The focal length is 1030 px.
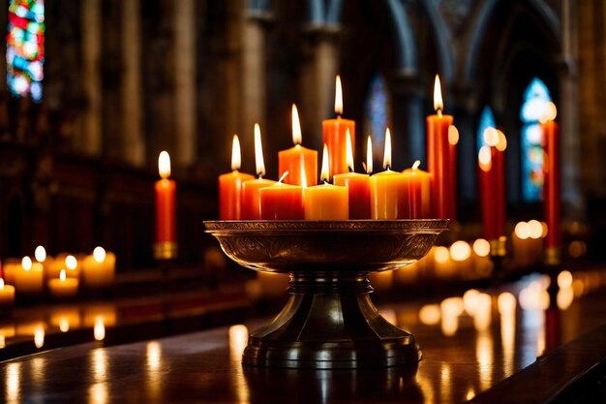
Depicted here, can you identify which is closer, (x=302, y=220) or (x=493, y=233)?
(x=302, y=220)

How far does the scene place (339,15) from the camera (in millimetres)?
22500

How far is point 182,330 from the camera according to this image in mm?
3795

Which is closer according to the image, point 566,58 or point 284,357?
point 284,357

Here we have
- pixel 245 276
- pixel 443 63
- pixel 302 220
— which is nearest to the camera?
pixel 302 220

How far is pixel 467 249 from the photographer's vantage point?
7.57 meters

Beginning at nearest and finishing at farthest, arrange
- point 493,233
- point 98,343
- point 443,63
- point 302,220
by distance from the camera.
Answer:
point 302,220 → point 98,343 → point 493,233 → point 443,63

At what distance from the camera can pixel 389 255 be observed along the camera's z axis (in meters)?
2.26

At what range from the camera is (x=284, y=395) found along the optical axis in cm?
184

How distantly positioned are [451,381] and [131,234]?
34.8ft

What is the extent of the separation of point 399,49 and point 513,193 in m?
9.11

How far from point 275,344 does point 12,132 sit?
7096 mm

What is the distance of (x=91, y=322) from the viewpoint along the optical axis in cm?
350

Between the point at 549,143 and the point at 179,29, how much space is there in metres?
13.2

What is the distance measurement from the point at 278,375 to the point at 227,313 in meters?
2.02

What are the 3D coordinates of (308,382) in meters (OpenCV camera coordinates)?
(0.01, 0.35, 2.01)

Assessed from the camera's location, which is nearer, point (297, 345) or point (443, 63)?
point (297, 345)

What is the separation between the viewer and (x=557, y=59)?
84.5 feet

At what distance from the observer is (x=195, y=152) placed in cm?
1859

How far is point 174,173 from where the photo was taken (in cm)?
1540

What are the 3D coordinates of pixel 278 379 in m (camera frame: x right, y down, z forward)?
(-0.05, 0.36, 2.06)

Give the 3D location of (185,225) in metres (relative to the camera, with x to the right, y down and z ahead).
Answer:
(-1.68, 0.33, 14.67)

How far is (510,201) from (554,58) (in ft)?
26.2
